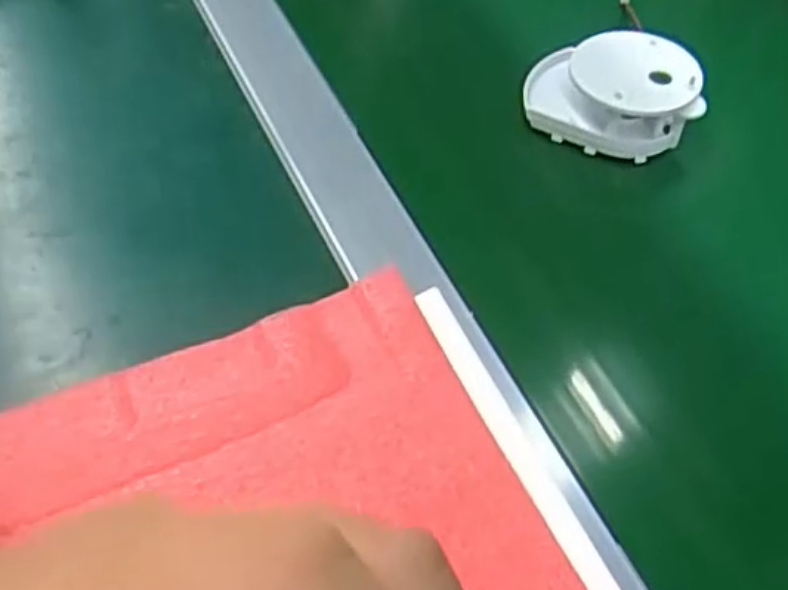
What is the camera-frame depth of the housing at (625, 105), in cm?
44.4
